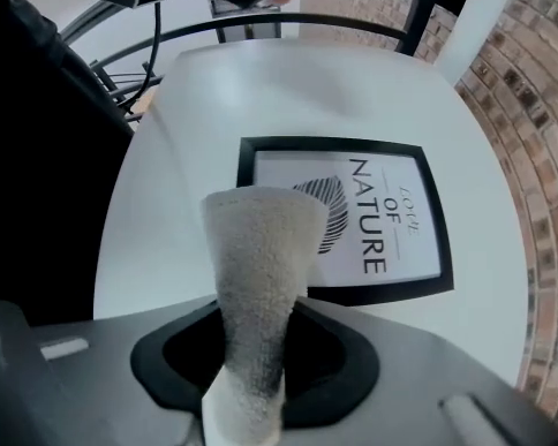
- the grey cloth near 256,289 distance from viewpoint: 8.5 centimetres.
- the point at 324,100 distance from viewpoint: 18.6 centimetres.
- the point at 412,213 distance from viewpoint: 14.6 centimetres.
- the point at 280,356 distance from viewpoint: 8.5 centimetres.
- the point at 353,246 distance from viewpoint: 13.9 centimetres.
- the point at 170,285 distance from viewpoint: 12.9 centimetres.
